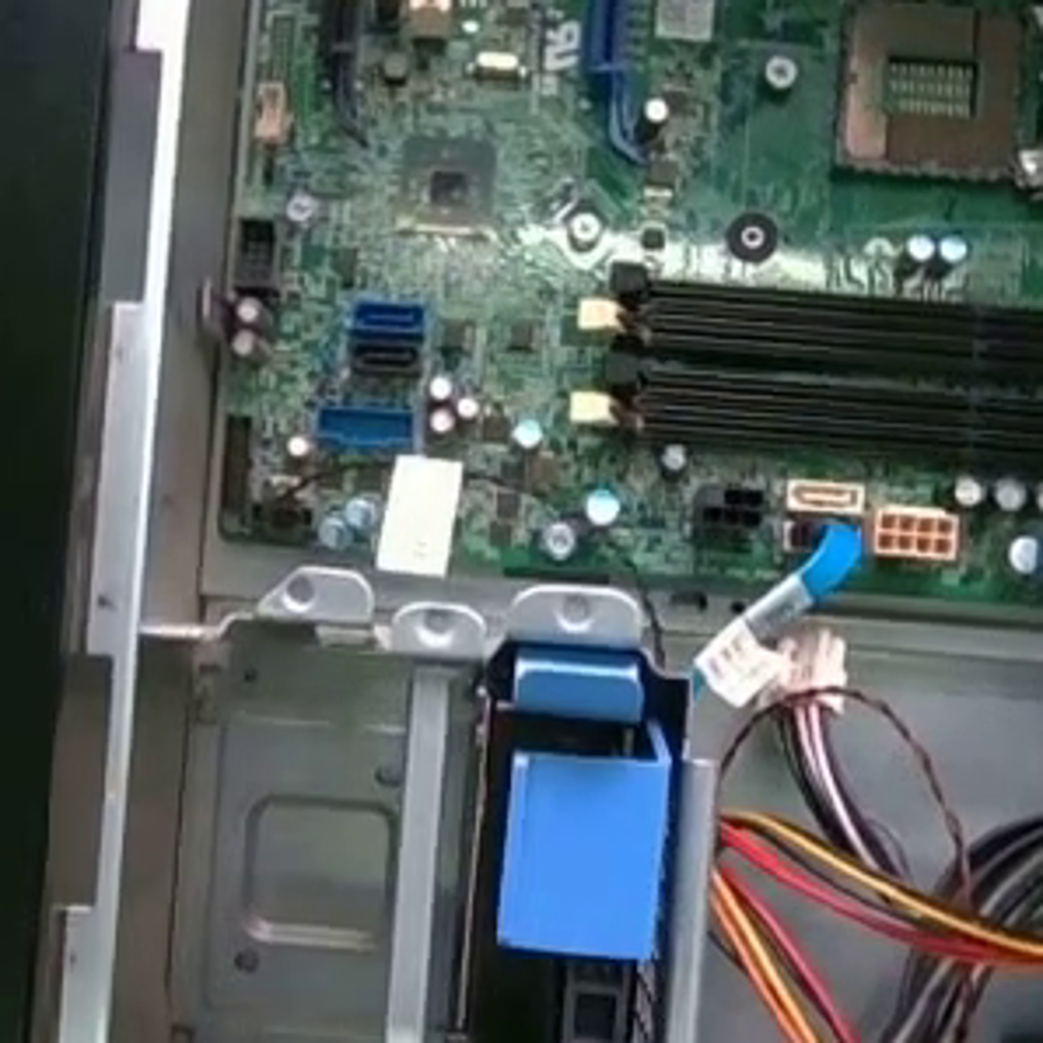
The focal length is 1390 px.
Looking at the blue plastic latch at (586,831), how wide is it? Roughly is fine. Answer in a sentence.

I'd put it at 2 centimetres.

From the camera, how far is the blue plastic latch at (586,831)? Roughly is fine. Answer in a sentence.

I'd say 18 centimetres.

